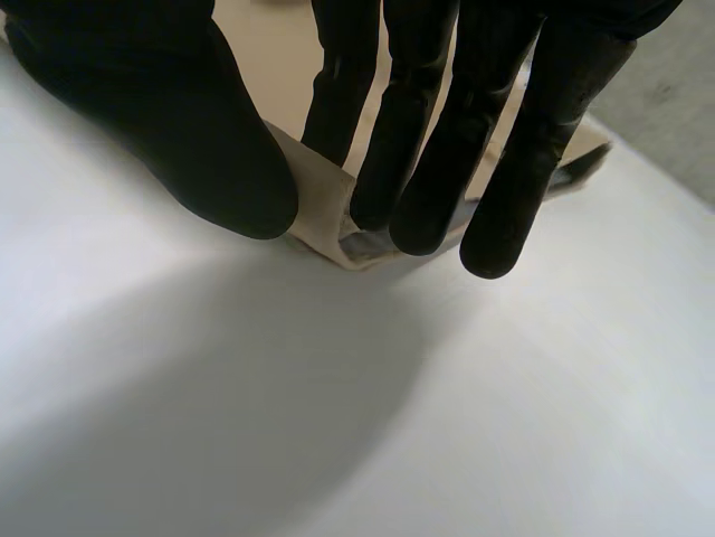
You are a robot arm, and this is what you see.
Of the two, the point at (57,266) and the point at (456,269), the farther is the point at (456,269).
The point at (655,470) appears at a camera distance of 187 millimeters.
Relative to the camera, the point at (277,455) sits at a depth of 124 millimeters.
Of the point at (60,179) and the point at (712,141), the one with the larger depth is the point at (712,141).
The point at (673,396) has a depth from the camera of 229 millimeters.
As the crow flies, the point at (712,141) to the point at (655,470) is 559 millimeters.
